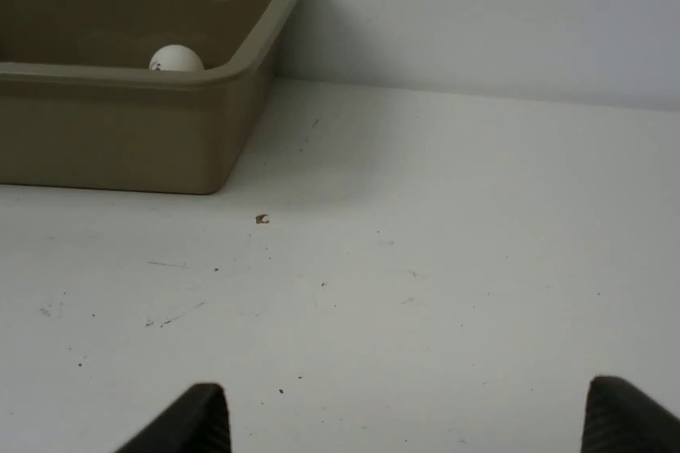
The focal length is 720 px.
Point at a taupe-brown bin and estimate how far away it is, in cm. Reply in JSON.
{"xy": [16, 96], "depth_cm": 39.5}
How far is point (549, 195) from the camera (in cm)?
45.4
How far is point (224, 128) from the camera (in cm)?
41.0
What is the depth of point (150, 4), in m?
0.555
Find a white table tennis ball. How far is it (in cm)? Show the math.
Pixel: (177, 58)
Endpoints: (152, 57), (198, 57)
Apparent size = 198 - 152 = 46 px
Actual size ~ 3.4 cm
Depth = focal length * actual size / apparent size = 720 * 3.4 / 46 = 53.2 cm
